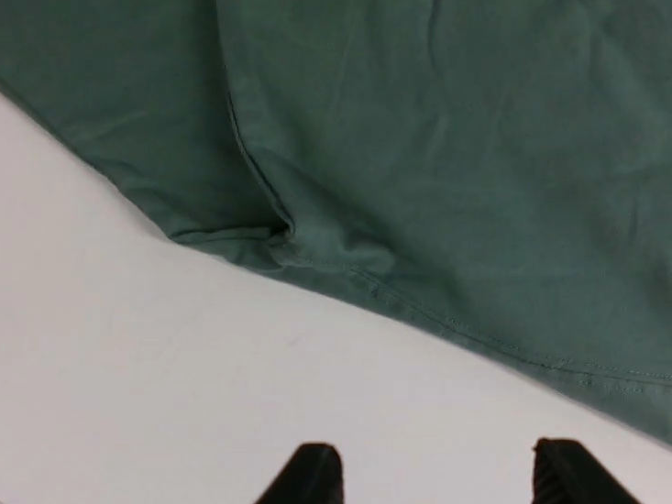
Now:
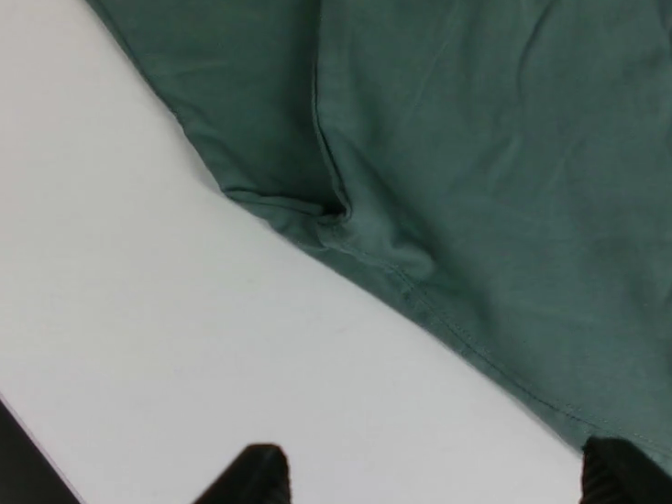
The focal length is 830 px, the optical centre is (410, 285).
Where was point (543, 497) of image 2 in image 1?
hidden
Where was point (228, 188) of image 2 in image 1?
[174, 233]
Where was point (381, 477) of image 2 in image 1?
[394, 477]
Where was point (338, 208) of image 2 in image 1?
[282, 226]
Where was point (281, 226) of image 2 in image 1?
[235, 257]
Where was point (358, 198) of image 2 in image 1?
[299, 211]
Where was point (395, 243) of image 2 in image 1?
[349, 245]
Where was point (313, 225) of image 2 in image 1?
[265, 248]
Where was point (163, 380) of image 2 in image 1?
[158, 435]
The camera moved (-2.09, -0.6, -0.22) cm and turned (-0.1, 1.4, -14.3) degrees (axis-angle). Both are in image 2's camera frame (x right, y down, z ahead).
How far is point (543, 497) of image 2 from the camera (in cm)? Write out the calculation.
Same point in image 1: hidden, so can't triangulate
Depth by eye ≈ 32.3 cm
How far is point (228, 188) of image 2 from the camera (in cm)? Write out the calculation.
Same point in image 1: (174, 233)
Lens distortion: small
Corrected for the turn = (174, 233) rotated by (0.1, -1.4, 14.3) degrees = (173, 172)
Disparity in x = 173 − 228 = -55 px
Pixels from centre = 173 − 410 = -237 px
Depth = (focal length × move right − pixels from centre × move ahead) ÷ disparity = (830 × (-2.09) − (-237) × (-0.22)) ÷ (-55) = (-1734.7 − 52.14) ÷ (-55) = -1786.84 ÷ (-55) = 32.5 cm
